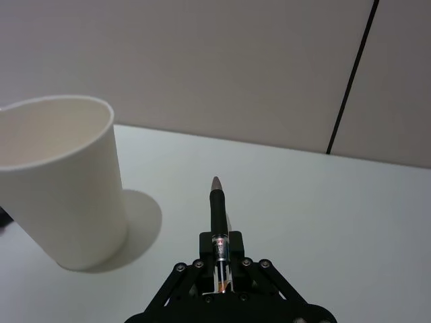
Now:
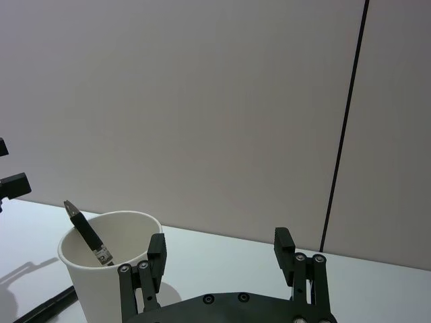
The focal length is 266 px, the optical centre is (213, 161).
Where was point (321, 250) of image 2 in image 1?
[329, 151]
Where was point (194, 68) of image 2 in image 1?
out of view
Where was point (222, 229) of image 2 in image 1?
[211, 129]
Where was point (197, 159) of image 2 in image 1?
[173, 34]
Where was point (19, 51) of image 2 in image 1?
out of view
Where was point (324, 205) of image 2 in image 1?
[340, 92]
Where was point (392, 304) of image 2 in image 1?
[411, 208]
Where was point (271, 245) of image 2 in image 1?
[269, 146]
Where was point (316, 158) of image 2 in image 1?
[339, 20]
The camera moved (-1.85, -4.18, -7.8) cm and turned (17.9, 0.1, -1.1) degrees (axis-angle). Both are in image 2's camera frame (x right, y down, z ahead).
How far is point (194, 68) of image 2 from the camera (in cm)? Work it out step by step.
Match in image 1: out of view, so can't triangulate
Estimated depth ≈ 34.4 cm
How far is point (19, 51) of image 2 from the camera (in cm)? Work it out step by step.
Match in image 1: out of view, so can't triangulate
Estimated depth ≈ 41.3 cm
